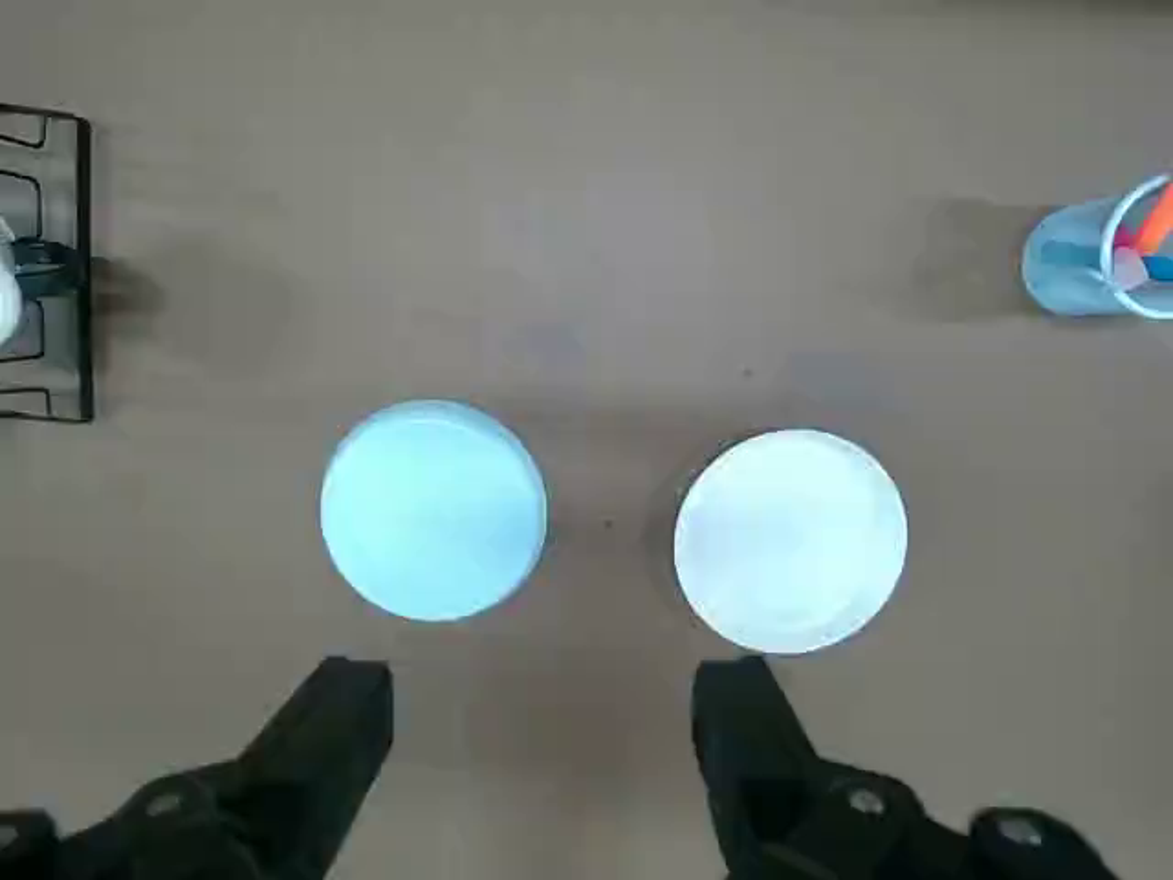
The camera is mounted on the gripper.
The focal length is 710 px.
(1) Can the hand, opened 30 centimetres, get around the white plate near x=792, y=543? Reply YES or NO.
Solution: YES
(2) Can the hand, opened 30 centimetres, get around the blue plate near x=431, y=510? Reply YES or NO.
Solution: YES
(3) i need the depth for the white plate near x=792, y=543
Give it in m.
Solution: 0.57 metres
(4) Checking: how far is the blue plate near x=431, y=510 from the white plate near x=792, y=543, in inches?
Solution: 11 inches
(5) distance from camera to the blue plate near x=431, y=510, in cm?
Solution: 54 centimetres
